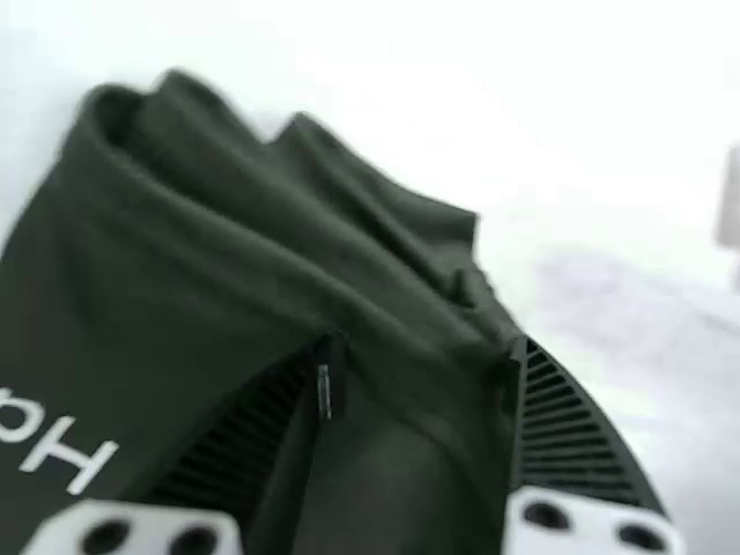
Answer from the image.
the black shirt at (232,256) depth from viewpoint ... 0.132 m.
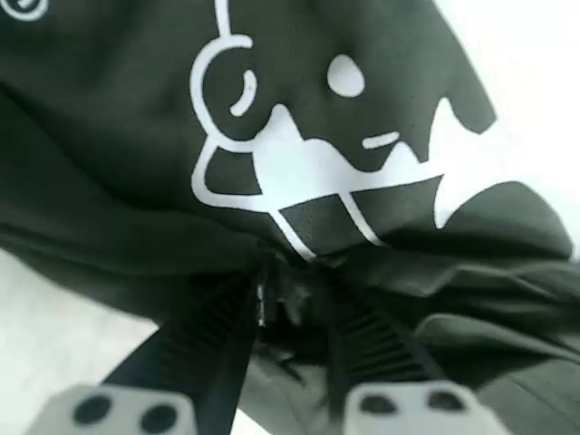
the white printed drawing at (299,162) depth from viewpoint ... 0.115 m.
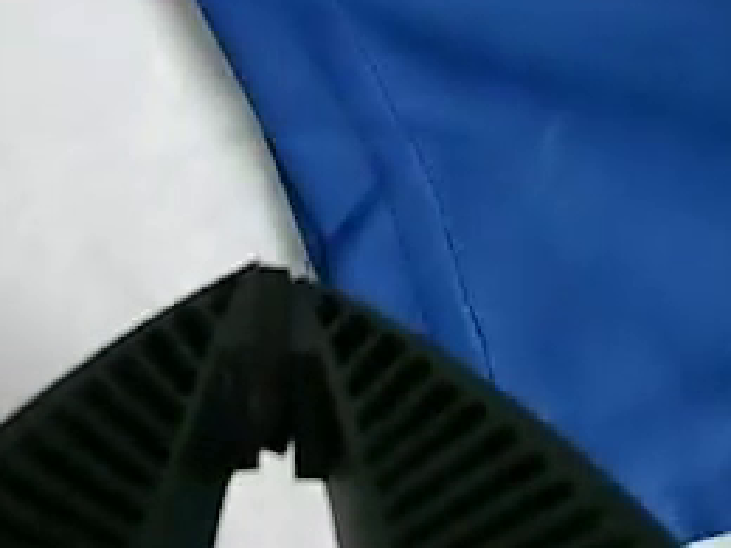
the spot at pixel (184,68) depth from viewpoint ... 0.209 m.
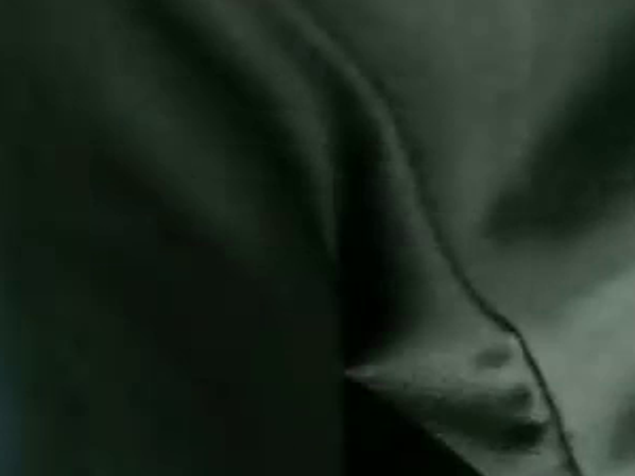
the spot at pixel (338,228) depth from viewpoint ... 0.119 m.
